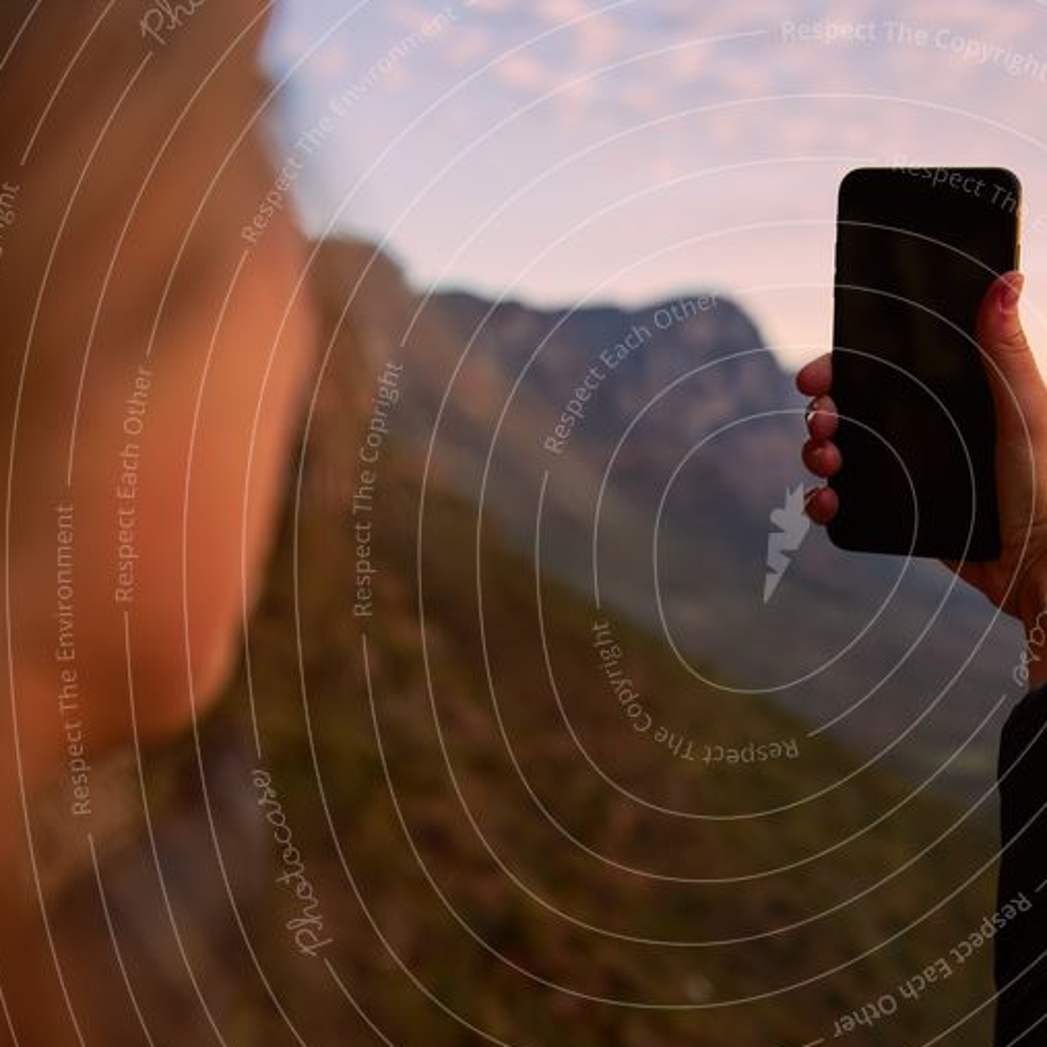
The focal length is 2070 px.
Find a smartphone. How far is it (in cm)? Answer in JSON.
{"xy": [917, 358], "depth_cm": 77.1}
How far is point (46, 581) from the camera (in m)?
0.784
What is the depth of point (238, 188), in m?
0.765
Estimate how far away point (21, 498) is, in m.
0.777
